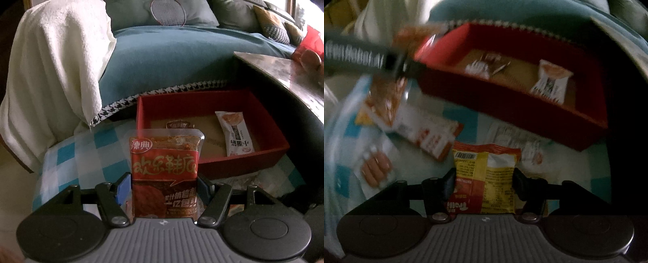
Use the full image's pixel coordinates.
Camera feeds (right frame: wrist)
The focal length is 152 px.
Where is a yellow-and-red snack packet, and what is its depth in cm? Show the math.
Position in the image: (486, 168)
Edges: (456, 177), (511, 183)
Apparent span = √((511 - 456)² + (183 - 177)²) = 55 px
Real span ≈ 4.8 cm
Distance = focal length · real span / apparent span = 152 · 4.8 / 55 = 13.3 cm
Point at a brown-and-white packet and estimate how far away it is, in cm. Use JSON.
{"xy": [484, 65], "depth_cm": 24.3}
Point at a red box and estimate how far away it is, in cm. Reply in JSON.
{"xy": [506, 97], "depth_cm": 17.3}
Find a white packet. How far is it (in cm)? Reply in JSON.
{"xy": [551, 85], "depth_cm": 22.3}
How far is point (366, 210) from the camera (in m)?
0.048
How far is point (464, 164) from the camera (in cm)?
13.4
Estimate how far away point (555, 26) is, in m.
0.241
